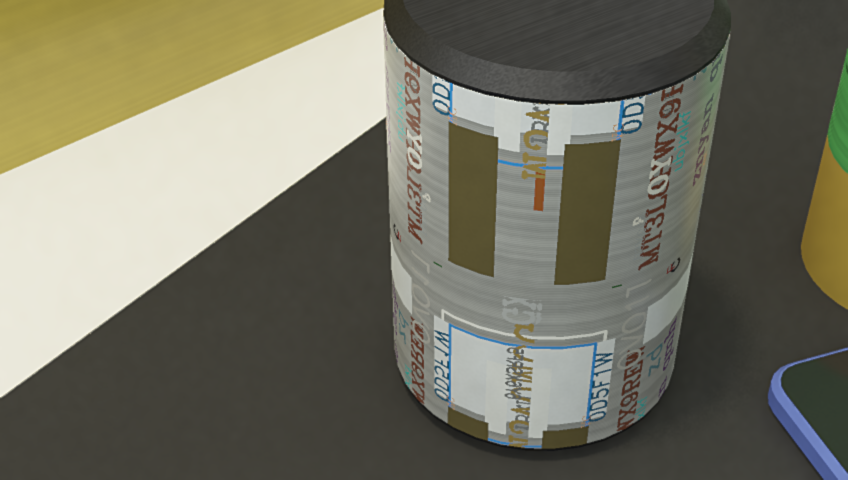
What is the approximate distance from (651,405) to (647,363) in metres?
0.019

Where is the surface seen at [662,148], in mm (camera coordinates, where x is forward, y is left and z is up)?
(252, -48, 19)

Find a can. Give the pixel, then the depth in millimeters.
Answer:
(546,205), 254 millimeters

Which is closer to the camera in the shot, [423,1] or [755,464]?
[423,1]

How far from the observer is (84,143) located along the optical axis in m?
0.411

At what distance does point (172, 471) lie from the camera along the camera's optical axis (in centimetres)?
30.5

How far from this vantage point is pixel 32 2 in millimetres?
376

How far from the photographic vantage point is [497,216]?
0.259 m

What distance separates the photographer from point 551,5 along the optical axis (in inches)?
10.16

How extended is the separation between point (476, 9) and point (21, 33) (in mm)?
181

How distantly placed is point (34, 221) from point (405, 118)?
165mm

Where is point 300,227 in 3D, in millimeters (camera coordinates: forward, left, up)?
(377, 37, 4)

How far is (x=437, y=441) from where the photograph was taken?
0.311 m

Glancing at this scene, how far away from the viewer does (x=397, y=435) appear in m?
0.313

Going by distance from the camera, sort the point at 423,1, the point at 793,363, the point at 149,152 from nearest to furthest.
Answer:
the point at 423,1 < the point at 793,363 < the point at 149,152

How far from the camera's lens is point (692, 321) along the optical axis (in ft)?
1.127

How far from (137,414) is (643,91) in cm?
15.9

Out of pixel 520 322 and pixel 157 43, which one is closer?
pixel 520 322
